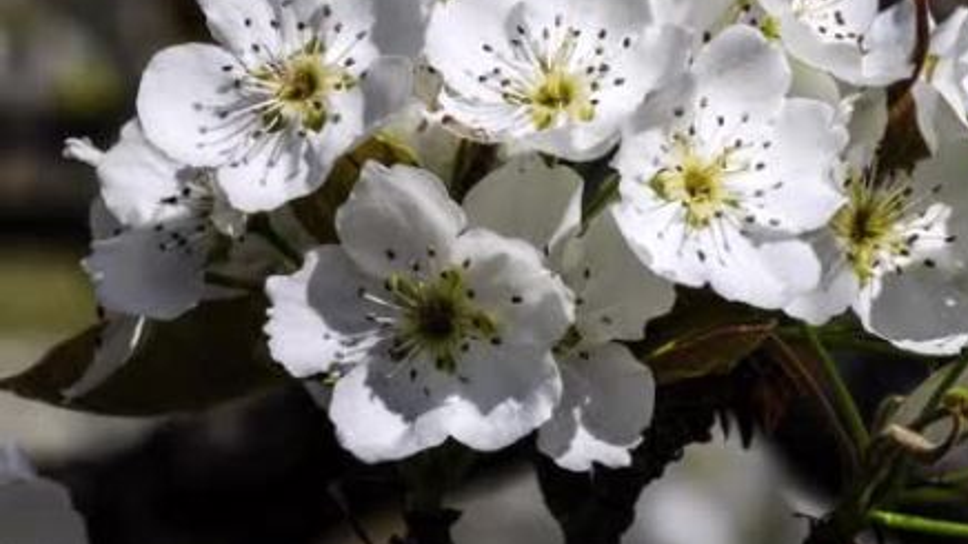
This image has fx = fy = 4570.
the white flower in profile seen at (598,309) actual length: 35 millimeters
distance camera to the flower cluster seen at (684,160): 508 millimeters
the blossom facing camera seen at (420,323) span across: 31 millimeters
width of the white petal seen at (316,314): 15 millimeters
depth at the white flower in profile seen at (598,309): 502 millimeters
viewer distance to the blossom facing camera seen at (420,323): 505 millimeters
